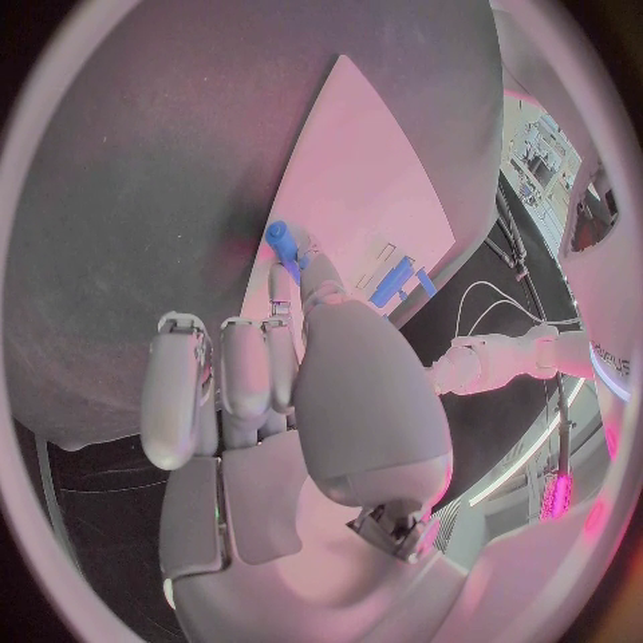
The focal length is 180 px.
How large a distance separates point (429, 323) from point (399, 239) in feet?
2.161

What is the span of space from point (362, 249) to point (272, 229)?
0.096 meters

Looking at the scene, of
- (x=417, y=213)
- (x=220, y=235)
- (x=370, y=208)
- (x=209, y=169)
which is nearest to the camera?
(x=209, y=169)

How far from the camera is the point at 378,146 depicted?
0.301 ft

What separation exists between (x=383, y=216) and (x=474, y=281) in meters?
0.726

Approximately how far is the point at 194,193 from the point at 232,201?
20 millimetres

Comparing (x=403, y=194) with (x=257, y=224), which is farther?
(x=403, y=194)

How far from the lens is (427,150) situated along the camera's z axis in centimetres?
10.8

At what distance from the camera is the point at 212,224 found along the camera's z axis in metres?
0.085

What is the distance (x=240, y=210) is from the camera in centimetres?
8.9

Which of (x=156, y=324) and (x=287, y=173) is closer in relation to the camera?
(x=287, y=173)

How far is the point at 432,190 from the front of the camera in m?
0.149

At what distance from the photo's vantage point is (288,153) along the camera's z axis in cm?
7.8

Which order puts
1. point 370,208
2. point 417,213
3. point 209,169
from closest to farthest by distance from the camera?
point 209,169 < point 370,208 < point 417,213

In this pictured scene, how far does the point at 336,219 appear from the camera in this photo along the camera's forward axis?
123 mm

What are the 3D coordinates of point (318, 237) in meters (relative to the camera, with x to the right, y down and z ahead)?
(0.002, -0.049, 0.128)

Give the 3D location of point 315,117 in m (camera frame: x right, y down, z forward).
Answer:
(0.000, -0.079, 0.067)

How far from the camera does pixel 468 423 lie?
749mm

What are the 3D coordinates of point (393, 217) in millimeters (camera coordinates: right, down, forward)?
(74, -77, 151)

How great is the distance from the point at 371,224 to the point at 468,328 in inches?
29.73

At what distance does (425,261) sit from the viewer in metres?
0.282

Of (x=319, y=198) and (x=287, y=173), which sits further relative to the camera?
(x=319, y=198)

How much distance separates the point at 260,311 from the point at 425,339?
0.774 metres
